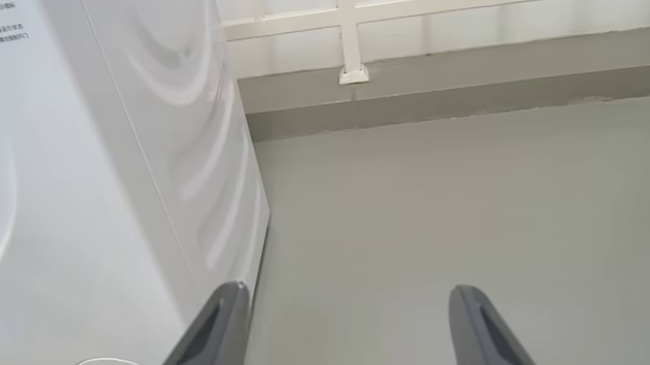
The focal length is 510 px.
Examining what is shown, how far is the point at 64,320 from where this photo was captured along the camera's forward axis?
48.3 centimetres

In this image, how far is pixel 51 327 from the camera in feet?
1.610

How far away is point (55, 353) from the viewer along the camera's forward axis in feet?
1.681

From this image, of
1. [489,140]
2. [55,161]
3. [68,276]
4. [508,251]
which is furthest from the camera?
[489,140]

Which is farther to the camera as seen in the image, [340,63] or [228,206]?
[340,63]

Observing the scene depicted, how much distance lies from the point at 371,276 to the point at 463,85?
541mm

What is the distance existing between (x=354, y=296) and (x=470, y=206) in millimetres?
265

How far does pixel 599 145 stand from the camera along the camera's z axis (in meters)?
0.923

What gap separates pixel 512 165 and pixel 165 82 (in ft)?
2.134

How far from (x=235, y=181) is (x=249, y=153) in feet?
0.312

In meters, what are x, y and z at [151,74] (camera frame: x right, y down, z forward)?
(-0.157, -0.097, 0.472)

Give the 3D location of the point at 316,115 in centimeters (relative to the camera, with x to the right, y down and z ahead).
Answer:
(-1.9, -14.5, 112.9)

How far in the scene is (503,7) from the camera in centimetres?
120.1

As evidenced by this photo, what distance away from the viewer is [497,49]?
1235 millimetres

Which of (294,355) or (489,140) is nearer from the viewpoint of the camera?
(294,355)

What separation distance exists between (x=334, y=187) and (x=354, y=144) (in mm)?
170

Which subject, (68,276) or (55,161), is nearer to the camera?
(55,161)

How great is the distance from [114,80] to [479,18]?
1015 mm

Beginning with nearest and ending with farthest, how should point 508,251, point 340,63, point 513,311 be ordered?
point 513,311 → point 508,251 → point 340,63

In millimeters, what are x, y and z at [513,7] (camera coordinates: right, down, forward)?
(437, -404, 1200)

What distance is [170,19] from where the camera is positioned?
20.90 inches

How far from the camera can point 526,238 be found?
29.41 inches

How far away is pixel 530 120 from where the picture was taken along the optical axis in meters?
1.051
